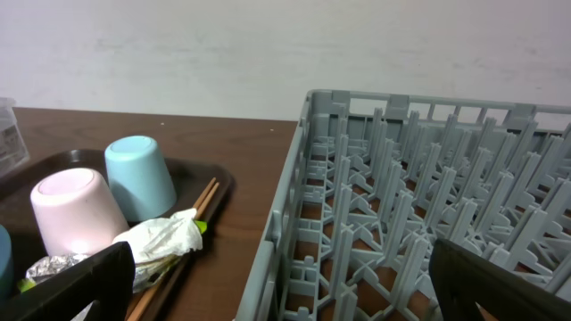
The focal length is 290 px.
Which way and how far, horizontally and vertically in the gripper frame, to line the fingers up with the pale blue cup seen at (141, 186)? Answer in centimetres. It's 16.0 cm to the left and 9.1 cm down.
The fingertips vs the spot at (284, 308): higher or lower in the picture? In the picture, the fingertips appear higher than the spot at (284, 308).
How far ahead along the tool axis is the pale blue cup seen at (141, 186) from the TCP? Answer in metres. Close to 0.209 m.
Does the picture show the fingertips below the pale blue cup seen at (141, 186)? Yes.
